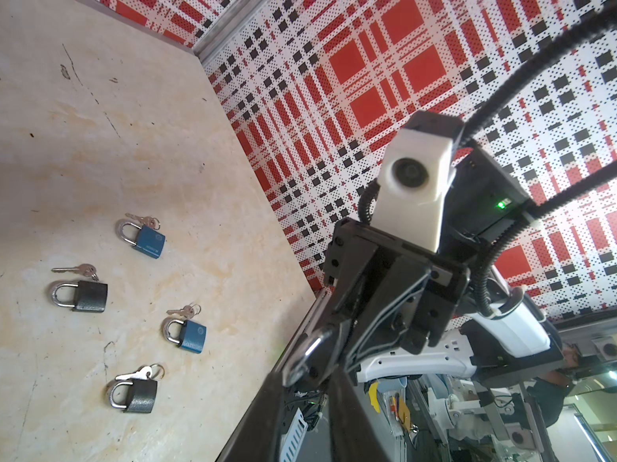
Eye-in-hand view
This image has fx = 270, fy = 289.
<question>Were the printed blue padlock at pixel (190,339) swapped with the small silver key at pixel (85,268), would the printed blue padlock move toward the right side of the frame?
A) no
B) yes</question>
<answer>A</answer>
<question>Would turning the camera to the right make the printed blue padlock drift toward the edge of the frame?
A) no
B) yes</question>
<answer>B</answer>
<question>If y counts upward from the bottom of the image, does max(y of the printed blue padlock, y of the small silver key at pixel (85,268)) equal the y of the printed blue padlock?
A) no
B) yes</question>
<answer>A</answer>
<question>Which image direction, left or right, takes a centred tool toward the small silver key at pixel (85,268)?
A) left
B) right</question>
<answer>A</answer>
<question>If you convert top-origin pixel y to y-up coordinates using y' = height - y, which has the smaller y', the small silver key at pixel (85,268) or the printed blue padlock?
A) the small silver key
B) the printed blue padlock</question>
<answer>B</answer>
